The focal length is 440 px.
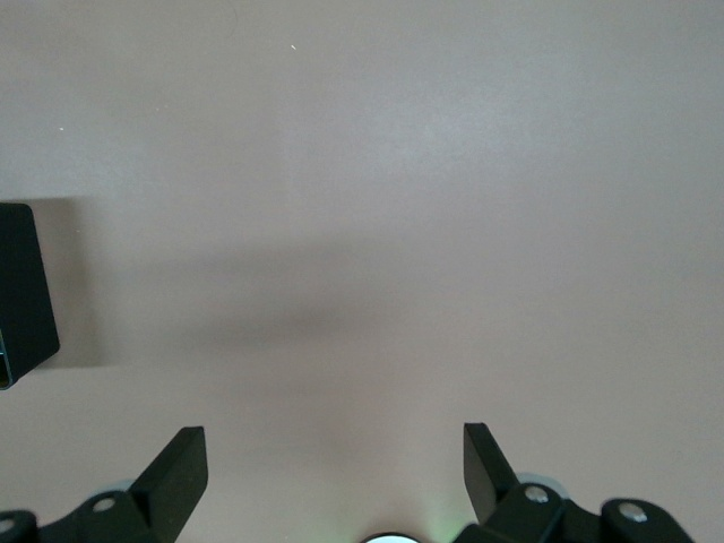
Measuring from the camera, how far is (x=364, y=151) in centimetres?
58.9

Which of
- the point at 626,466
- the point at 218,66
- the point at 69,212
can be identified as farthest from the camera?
the point at 626,466

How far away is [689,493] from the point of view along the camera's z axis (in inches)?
26.67

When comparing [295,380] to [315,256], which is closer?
[315,256]

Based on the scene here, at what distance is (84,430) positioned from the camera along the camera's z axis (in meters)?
0.689

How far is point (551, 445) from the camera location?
669 millimetres

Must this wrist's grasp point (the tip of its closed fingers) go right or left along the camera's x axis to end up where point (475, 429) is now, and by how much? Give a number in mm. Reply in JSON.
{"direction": "right", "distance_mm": 48}

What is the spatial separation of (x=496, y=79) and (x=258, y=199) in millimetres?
354

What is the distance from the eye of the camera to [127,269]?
63.5 cm

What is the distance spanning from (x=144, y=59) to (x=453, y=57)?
0.406 m

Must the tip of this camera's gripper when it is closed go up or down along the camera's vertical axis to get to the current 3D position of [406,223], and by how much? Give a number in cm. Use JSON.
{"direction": "up", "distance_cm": 12.9}

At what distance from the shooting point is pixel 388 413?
668 mm

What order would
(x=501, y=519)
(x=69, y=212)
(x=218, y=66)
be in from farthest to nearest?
(x=69, y=212) > (x=218, y=66) > (x=501, y=519)

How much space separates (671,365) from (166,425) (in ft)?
2.527

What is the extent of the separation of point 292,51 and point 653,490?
84.0 centimetres

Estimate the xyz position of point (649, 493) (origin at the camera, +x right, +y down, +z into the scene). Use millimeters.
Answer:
(447, 346, 680)

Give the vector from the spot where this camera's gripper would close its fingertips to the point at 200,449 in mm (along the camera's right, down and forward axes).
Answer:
(-43, -1, -20)

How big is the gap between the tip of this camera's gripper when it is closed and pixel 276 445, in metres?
0.577

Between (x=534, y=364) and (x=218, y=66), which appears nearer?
(x=218, y=66)

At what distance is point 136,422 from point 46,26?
0.573m

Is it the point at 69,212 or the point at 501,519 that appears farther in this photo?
the point at 69,212

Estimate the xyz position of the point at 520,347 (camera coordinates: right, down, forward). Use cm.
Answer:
(22.8, 10.9, 63.9)

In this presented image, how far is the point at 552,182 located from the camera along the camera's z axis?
58.9cm

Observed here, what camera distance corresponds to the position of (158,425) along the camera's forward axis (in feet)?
2.247

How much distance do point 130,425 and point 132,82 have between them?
0.512 metres

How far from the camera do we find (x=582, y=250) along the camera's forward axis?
0.607 m

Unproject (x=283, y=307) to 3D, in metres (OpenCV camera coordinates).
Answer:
(-0.119, 0.049, 0.639)
